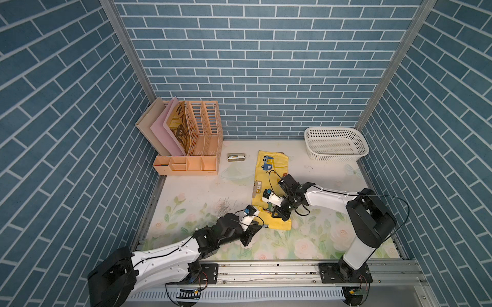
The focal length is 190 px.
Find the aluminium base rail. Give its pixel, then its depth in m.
(390, 273), 0.772 m
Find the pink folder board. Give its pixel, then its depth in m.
(158, 128), 0.905 m
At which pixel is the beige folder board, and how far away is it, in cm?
(145, 122), 90.2 cm
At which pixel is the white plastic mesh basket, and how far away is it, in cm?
(323, 143), 121.2 cm
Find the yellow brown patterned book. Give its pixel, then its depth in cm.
(179, 122), 102.0 cm
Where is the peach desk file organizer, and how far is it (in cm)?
(203, 157), 102.9 cm
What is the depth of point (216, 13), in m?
0.744
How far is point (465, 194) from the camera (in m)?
0.601
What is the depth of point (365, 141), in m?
1.117
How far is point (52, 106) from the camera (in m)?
0.519
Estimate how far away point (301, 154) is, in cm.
115.9
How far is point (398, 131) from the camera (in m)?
0.871
